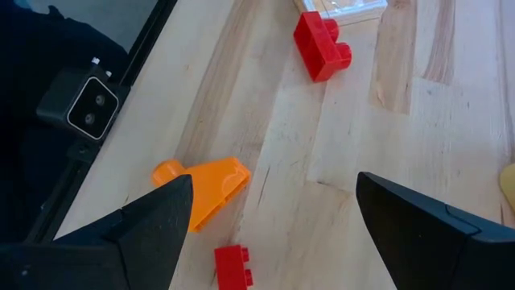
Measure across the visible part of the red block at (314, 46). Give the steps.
Actual span ≈ 4.2 cm
Edge pixels: (301, 53), (338, 34)
Apparent span = √((338 - 301)² + (53 - 34)²) = 42 px
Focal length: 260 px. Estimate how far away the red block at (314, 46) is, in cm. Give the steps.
Depth = focal length × actual span / apparent span = 260 × 4.2 / 42 = 26.0 cm
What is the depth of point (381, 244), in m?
0.090
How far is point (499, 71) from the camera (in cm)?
28.6
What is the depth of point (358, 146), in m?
0.249
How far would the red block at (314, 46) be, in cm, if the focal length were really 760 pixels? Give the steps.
Depth = focal length × actual span / apparent span = 760 × 4.2 / 42 = 76.0 cm
